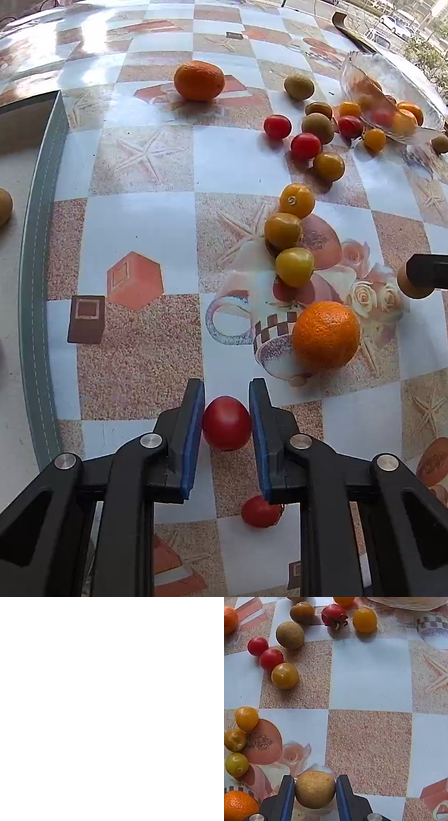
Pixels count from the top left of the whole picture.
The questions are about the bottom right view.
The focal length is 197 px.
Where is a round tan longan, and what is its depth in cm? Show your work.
Pixel: (315, 789)
Edge pixels: (315, 770), (315, 808)
Span in pixels = 808 - 770 = 38 px
True span: about 2.6 cm
Depth = focal length * true span / span in pixels = 197 * 2.6 / 38 = 13.5 cm
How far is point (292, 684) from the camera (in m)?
0.156
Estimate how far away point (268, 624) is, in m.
0.183
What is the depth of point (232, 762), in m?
0.160
